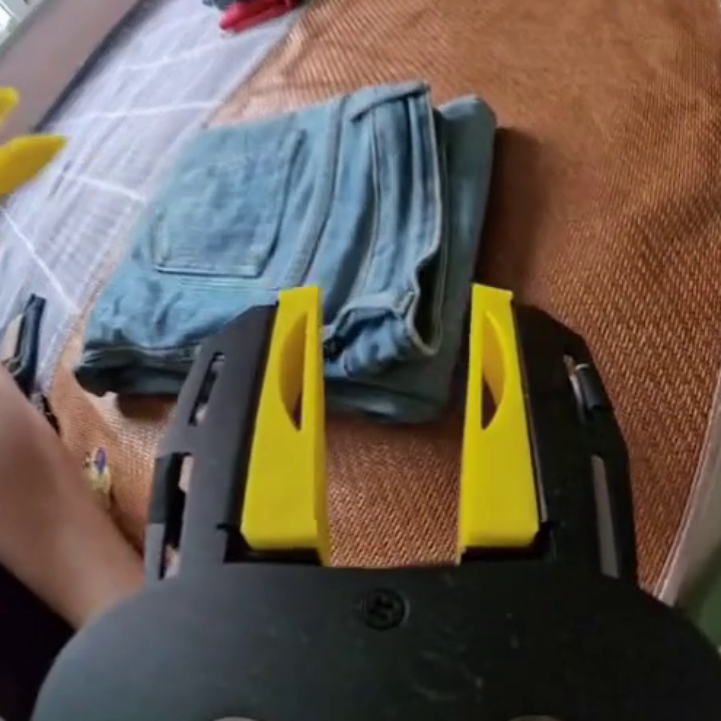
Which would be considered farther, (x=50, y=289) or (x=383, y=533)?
(x=50, y=289)

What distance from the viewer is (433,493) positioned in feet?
0.80

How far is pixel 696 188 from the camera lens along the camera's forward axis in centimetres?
21.5

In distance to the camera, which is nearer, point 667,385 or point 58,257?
point 667,385

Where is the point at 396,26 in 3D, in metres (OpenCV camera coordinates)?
(0.038, -0.451, 0.436)

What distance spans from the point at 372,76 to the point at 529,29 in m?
0.20

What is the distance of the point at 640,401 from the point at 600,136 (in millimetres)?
216

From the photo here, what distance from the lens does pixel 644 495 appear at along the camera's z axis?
0.631 feet

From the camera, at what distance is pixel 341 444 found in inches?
10.95

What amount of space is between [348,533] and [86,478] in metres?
0.35

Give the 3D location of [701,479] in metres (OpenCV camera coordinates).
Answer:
(0.193, 0.078, 0.181)

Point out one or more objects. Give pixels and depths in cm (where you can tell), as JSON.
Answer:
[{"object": "jeans", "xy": [324, 229]}, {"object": "brown mat", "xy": [587, 70], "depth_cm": 28.2}]

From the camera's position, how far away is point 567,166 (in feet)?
0.87

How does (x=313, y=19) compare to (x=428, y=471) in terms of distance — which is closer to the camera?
(x=428, y=471)

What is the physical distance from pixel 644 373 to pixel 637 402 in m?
0.02

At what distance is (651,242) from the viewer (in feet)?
0.73

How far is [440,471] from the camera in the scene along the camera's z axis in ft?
0.80

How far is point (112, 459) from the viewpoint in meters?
0.39
